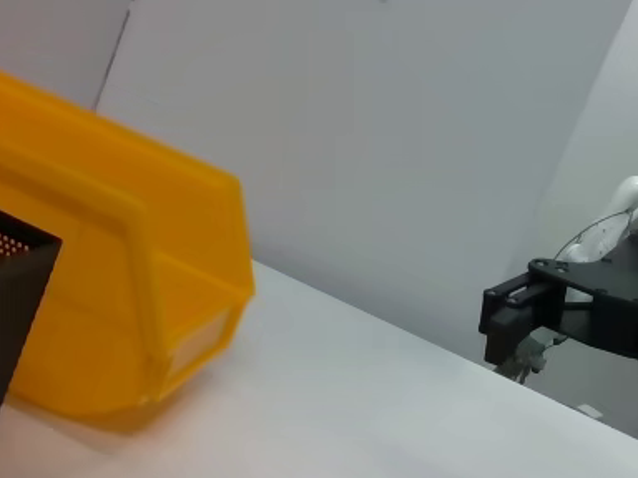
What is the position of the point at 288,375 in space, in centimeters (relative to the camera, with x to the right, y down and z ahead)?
(-2.0, 9.1, 67.5)

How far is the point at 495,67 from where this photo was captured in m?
0.866

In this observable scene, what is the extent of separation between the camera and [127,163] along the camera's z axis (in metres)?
0.603

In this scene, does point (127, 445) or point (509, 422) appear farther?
point (509, 422)

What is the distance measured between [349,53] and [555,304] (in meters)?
0.453

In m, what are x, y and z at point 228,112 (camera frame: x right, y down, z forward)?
(-0.081, -0.115, 0.912)

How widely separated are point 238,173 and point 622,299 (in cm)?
52.6

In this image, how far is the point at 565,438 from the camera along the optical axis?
76.5 cm

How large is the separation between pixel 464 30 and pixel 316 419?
39.7 cm

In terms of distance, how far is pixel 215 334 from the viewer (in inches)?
22.68

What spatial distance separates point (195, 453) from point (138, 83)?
18.69 inches

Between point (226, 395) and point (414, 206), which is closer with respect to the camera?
point (226, 395)

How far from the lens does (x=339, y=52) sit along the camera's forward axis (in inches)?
34.87

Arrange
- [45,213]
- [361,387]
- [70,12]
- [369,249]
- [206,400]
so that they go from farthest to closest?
[369,249]
[70,12]
[361,387]
[206,400]
[45,213]

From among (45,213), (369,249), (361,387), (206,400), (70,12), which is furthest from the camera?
(369,249)

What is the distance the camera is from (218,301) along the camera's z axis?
585 mm

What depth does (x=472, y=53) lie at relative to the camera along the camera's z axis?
867 mm

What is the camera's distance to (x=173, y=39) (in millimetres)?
907

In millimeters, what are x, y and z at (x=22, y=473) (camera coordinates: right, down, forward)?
(-130, 103, 456)

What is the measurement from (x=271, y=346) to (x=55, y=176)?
0.919ft

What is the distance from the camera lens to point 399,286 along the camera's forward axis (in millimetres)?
915

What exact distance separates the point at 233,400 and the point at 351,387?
11.7 cm
